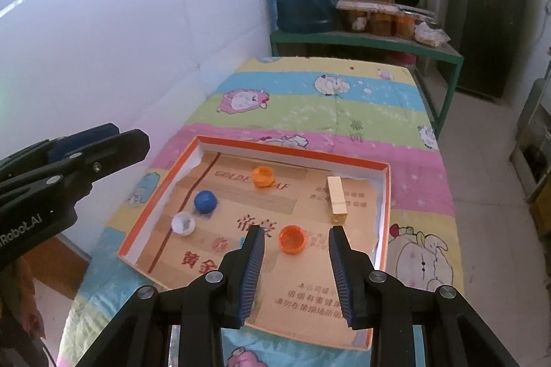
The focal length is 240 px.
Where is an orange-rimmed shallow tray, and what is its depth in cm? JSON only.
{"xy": [295, 151], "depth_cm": 32.4}
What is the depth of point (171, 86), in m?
0.404
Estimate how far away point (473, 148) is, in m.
1.110
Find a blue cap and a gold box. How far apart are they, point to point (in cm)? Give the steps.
Blue cap: pixel (206, 202), depth ≈ 28.1 cm
Gold box: pixel (337, 200), depth ≈ 27.5 cm
Gap across the image ≈ 16.4 cm
Depth gap = 28.1 - 27.5 = 0.6 cm
Distance = √(gap across the image² + depth gap²) = √(16.4² + 0.6²) = 16.4 cm
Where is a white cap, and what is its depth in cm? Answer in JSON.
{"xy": [183, 223], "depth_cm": 26.8}
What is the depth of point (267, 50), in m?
0.850
